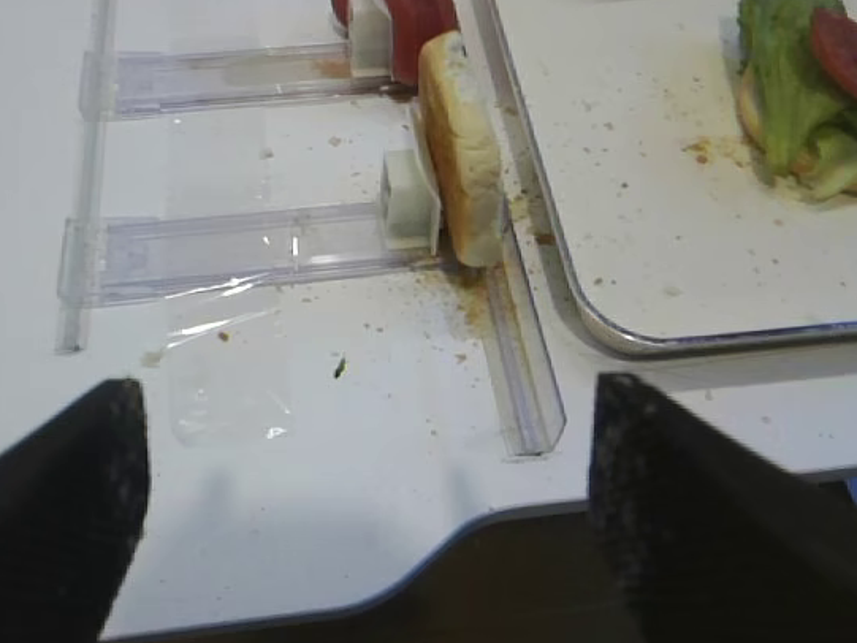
How far forward, along the gripper's axis, is the thin red tomato slice from the tips of the jaws? Give it in centimeters. Digits only.
23.9

The thin red tomato slice: does the gripper go up or down in its camera picture to point straight at it?
up

The gripper must shift which way to line up with the thin red tomato slice, left or right?
right

